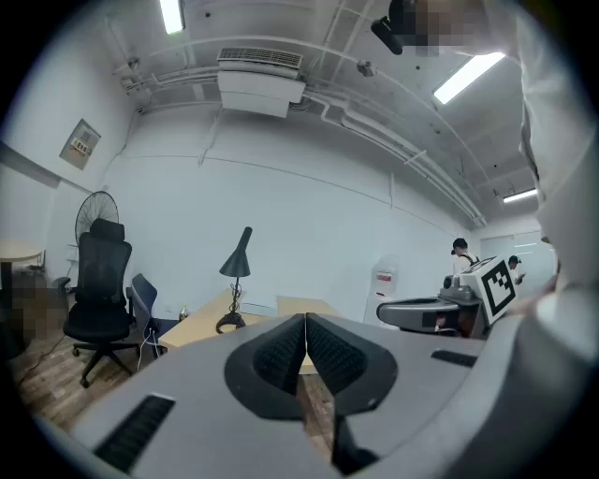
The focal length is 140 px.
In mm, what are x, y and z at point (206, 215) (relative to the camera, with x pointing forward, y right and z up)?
(1285, -975, 254)

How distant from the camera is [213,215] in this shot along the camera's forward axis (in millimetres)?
1302

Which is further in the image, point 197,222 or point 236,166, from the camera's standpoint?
point 236,166

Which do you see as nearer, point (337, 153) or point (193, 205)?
point (193, 205)

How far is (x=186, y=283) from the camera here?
45.67 inches

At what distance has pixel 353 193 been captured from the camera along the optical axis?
167.5 cm

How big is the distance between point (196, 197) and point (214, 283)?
36.61 inches

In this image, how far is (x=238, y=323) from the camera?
60.3cm

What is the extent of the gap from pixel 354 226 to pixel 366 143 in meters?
1.465

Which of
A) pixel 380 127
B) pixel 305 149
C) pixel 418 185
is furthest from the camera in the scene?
pixel 418 185

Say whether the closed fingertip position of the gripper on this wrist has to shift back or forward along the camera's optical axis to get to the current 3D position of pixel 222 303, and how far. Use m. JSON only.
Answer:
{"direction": "forward", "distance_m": 0.722}

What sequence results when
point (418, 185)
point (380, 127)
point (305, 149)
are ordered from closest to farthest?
point (380, 127) → point (305, 149) → point (418, 185)

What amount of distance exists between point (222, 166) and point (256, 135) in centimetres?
61.2

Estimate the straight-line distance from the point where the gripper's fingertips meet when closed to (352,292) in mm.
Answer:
1615

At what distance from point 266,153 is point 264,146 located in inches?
4.84

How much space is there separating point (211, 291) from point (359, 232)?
5.744 ft

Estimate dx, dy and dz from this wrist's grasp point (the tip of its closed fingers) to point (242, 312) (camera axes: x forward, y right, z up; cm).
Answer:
(65.3, -35.9, -38.1)

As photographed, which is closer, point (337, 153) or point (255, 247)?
point (255, 247)

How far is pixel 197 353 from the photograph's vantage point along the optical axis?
5.0 cm

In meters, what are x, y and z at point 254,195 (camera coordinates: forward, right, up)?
(1.414, -0.497, 0.479)

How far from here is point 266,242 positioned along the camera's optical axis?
1.383m

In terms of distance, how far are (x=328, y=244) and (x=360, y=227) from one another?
489 mm

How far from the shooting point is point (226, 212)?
1.333m

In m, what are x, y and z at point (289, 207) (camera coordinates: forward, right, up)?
(1.478, -0.122, 0.353)

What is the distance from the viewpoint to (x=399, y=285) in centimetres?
167.1

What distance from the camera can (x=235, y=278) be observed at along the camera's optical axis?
1277 mm

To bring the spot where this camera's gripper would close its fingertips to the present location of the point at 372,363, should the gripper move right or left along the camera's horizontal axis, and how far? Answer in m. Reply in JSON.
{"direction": "right", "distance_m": 0.026}
